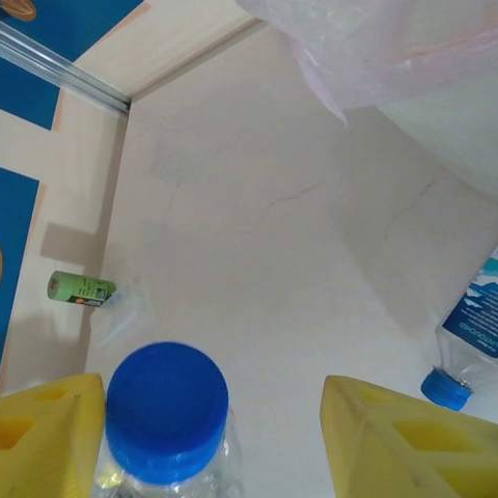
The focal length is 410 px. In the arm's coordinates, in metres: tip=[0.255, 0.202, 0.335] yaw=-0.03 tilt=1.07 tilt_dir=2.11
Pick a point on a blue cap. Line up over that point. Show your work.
Blue cap: at (166, 398)
Where the gripper would land: (213, 394)
Offset right in the image ≈ -0.009 m
Offset up in the image ≈ 0.000 m
Image right, in the arm's axes = (cos(yaw), sin(yaw)) = (cos(-0.03), sin(-0.03)) = (1.000, -0.030)
Image up, in the arm's axes = (-sin(yaw), cos(yaw)) = (0.030, 1.000)
Move = offset right · image right + offset up · image up = -0.009 · (1.000, -0.030) + 0.000 · (0.030, 1.000) = (-0.009, 0.000) m
New position = tip + move = (0.255, 0.202) + (-0.009, 0.000) = (0.246, 0.202) m
Distance to move = √((-0.009)² + 0.000²) = 0.009 m
Lined up already (within 0.02 m)? 0.009 < 0.02, so yes
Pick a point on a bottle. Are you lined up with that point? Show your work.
Bottle: at (490, 334)
Where the gripper would land: (213, 394)
Offset right in the image ≈ 0.009 m
Offset up in the image ≈ 0.044 m
Image right, in the arm's axes = (cos(yaw), sin(yaw)) = (cos(-0.03), sin(-0.03)) = (1.000, -0.030)
Image up, in the arm's axes = (-sin(yaw), cos(yaw)) = (0.030, 1.000)
Move = offset right · image right + offset up · image up = 0.009 · (1.000, -0.030) + 0.044 · (0.030, 1.000) = (0.010, 0.044) m
New position = tip + move = (0.255, 0.202) + (0.010, 0.044) = (0.265, 0.246) m
Distance to move = √(0.010² + 0.044²) = 0.045 m
Lined up (within 0.02 m)? 0.045 ≥ 0.02, so no
